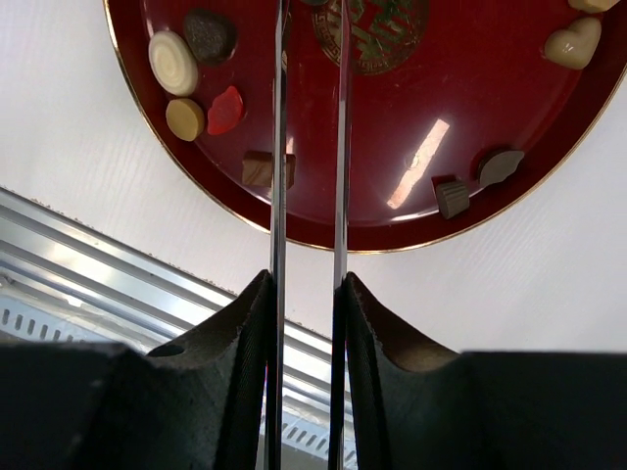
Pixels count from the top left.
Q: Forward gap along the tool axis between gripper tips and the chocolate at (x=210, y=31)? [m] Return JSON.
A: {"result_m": 0.155}
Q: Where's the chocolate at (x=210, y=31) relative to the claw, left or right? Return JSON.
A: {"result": "left"}
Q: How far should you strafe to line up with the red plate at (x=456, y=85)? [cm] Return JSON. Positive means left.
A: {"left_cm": -9.3}
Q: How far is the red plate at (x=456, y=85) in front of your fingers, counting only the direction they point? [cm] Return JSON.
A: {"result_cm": 15.0}
